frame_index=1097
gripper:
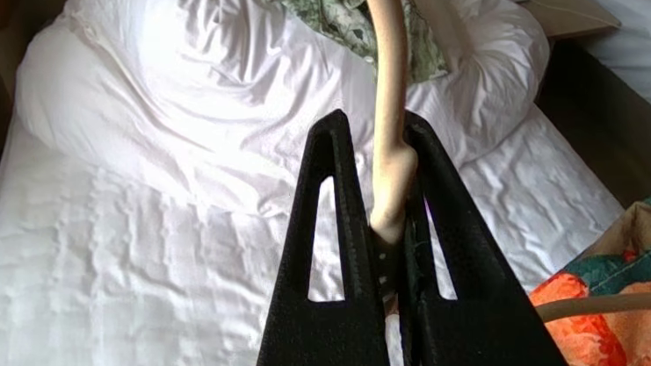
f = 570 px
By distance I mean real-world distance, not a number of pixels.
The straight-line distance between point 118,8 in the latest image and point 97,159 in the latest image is 314mm.
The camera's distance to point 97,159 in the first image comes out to 1152mm.
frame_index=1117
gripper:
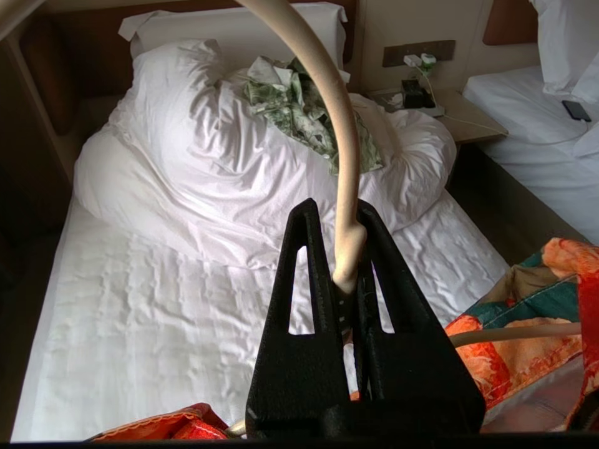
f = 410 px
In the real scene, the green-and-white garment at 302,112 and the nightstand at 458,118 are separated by 1188mm, point to point.
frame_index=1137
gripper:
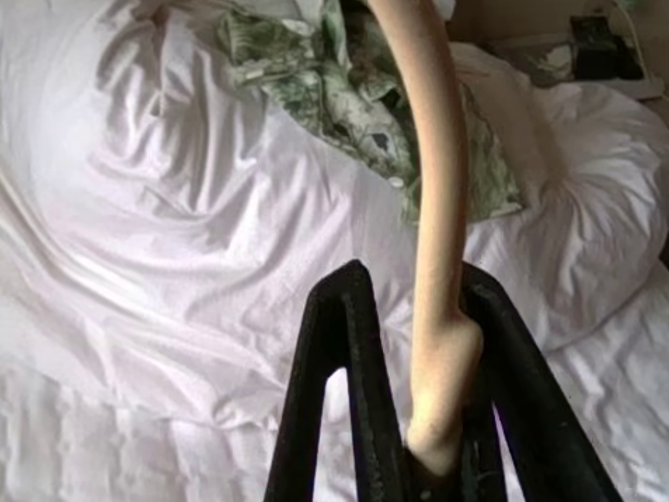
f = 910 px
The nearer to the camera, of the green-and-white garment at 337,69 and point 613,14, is the green-and-white garment at 337,69.
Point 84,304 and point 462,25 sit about 1250mm from each other.
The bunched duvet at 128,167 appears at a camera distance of 953mm.
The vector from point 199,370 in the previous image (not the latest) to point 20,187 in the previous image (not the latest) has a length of 1476mm.
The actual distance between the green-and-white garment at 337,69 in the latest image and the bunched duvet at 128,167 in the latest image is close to 251mm.
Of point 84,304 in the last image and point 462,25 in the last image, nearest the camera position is point 84,304 in the last image.
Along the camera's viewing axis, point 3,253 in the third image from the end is 1032mm out.
